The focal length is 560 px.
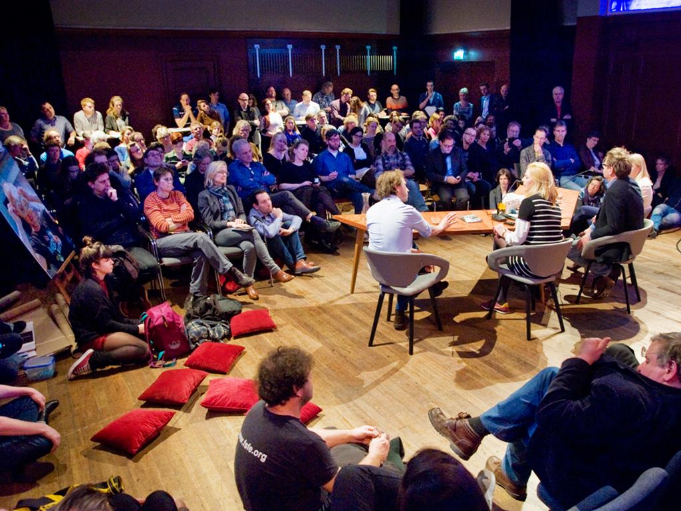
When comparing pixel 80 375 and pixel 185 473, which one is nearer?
pixel 185 473

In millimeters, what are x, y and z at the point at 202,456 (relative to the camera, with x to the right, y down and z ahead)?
(-789, 1150, 3223)

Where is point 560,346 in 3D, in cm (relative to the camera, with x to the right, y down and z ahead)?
(167, 69, 427)

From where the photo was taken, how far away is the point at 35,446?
308 centimetres

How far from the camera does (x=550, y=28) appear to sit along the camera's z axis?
31.2ft

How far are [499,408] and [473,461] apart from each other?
1.73ft

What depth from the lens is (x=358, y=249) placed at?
5.21 meters

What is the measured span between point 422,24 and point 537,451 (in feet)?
40.0

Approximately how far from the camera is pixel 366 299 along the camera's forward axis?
525 centimetres

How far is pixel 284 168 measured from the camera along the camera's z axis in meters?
6.66

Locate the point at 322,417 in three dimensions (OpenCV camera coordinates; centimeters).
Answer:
(-11, 101, 353)

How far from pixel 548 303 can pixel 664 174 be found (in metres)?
3.73

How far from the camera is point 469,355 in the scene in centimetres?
419

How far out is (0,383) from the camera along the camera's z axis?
3.81 meters

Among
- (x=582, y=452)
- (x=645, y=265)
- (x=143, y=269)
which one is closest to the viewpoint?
(x=582, y=452)

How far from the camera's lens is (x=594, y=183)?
632 centimetres

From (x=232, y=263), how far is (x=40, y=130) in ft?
16.5

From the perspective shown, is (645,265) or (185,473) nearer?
(185,473)

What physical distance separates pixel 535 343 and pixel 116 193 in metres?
4.02

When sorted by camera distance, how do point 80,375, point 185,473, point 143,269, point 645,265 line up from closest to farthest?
point 185,473
point 80,375
point 143,269
point 645,265

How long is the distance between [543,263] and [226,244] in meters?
2.93

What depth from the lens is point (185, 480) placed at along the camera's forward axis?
303cm

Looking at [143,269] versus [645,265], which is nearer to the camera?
[143,269]
